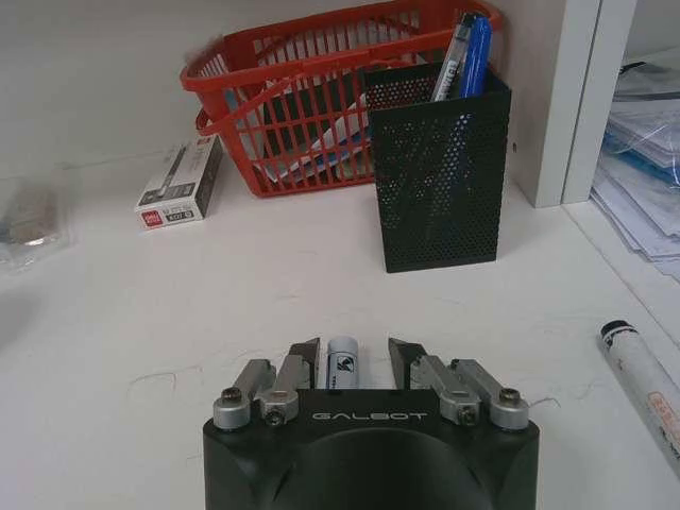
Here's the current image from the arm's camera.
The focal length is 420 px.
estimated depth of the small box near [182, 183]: 0.389 metres.
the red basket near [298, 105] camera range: 0.316 metres.
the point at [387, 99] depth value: 0.275 metres.
